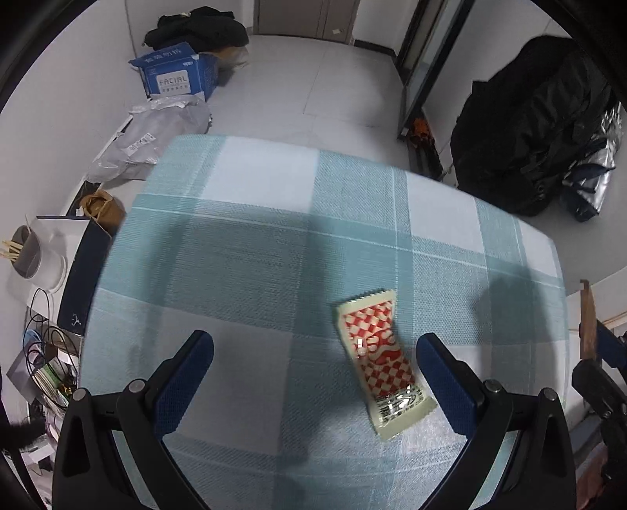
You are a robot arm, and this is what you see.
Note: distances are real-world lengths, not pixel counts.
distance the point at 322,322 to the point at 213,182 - 11.9cm
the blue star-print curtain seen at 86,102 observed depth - can't see any blue star-print curtain
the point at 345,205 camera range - 15.9cm
